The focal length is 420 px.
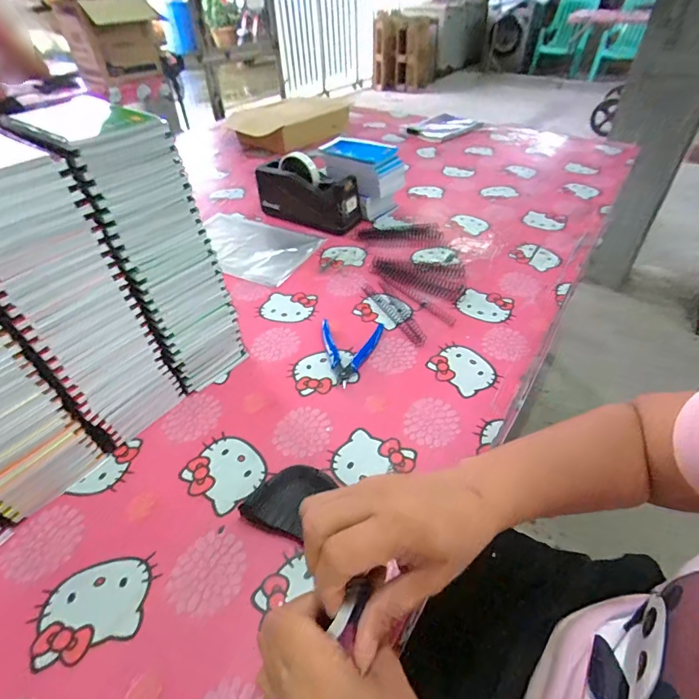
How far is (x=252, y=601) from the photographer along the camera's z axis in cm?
34.3

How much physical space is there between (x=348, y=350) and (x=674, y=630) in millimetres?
403

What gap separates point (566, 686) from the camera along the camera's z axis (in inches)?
12.29

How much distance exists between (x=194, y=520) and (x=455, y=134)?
122.6cm

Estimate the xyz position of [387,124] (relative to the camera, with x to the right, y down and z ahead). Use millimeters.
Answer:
(118, -703, 1300)

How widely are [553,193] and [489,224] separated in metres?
0.191

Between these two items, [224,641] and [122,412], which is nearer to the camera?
[224,641]

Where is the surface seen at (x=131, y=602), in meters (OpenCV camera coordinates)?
(-0.180, 0.208, 0.342)

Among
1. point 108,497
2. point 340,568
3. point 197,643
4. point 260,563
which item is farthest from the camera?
point 108,497

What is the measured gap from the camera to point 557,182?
0.912m

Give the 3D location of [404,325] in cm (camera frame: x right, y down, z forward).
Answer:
(7.7, -3.4, 58.9)

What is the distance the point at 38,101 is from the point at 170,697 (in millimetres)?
2230

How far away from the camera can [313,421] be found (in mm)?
475

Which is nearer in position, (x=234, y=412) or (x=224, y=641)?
(x=224, y=641)

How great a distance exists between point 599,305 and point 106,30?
2389 millimetres

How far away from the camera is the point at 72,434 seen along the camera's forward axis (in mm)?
403

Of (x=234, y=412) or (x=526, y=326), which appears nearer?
(x=234, y=412)

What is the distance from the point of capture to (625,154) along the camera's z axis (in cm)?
107.7

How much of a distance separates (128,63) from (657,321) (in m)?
2.577

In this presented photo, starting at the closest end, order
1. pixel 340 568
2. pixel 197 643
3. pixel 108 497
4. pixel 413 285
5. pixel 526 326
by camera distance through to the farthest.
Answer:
pixel 340 568 → pixel 197 643 → pixel 108 497 → pixel 526 326 → pixel 413 285

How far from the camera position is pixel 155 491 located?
414mm

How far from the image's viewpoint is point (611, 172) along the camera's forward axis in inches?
39.14

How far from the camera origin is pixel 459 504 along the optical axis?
0.234 m
